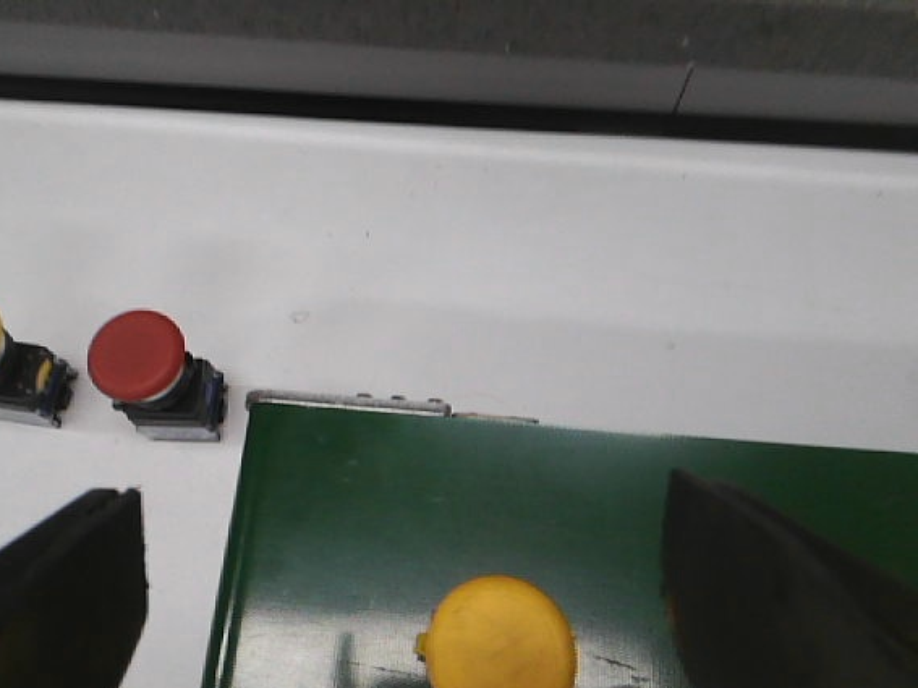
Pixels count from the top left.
width of the red button? Give it in metres.
Answer: 0.037 m
How far does the camera sit from the red button? Give it in metres.
Answer: 0.311 m
